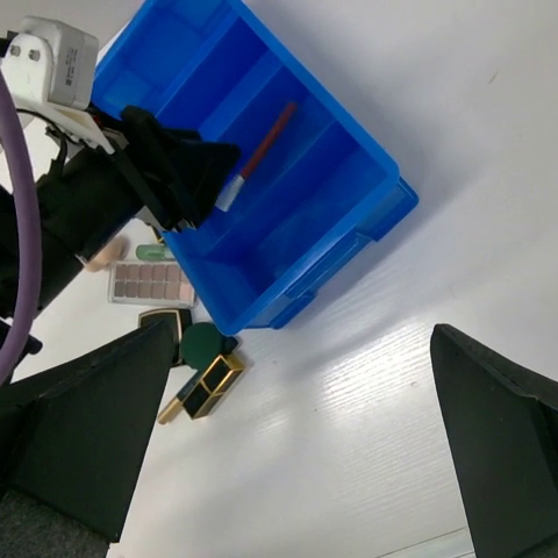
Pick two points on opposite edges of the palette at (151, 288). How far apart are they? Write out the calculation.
Real size ≈ 4.9 cm
Opposite edges: (151, 305), (153, 263)
Size in the image = √((153 - 151)² + (305 - 263)²) = 42 px
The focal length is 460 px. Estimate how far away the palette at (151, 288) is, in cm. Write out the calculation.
Depth = focal length × real size / size in the image = 460 × 4.9 / 42 = 53.7 cm
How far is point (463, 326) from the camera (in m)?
0.384
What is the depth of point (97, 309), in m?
0.574
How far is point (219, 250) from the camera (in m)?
0.436
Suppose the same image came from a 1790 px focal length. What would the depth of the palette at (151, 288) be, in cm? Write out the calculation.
Depth = focal length × real size / size in the image = 1790 × 4.9 / 42 = 208.8 cm
